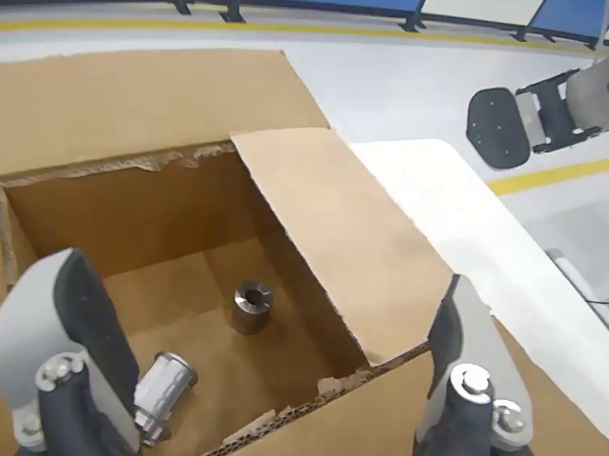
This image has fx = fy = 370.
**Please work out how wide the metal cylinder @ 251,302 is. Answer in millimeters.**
About 38 mm

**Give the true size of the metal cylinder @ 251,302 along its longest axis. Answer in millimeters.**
About 59 mm

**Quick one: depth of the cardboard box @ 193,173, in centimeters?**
About 34.1 cm

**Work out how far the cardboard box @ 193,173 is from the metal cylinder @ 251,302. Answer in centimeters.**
About 14.0 cm

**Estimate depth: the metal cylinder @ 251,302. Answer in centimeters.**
About 37.7 cm

